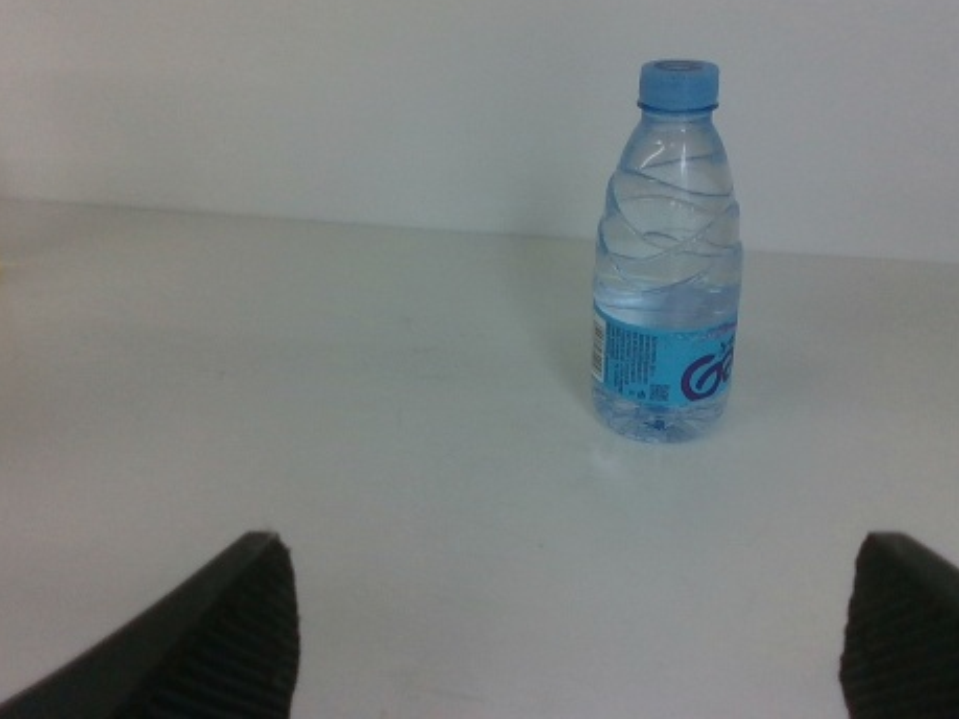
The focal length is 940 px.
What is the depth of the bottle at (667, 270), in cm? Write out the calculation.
True size ≈ 16.5 cm
Edge pixels: (663, 442), (672, 61)
Size in the image = √((672 − 663)² + (442 − 61)²) = 381 px
Depth = focal length × true size ÷ size in the image = 940 × 16.5 ÷ 381 = 40.7 cm
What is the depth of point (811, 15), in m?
0.55
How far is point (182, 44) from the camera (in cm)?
63.5
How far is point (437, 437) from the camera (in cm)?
44.1
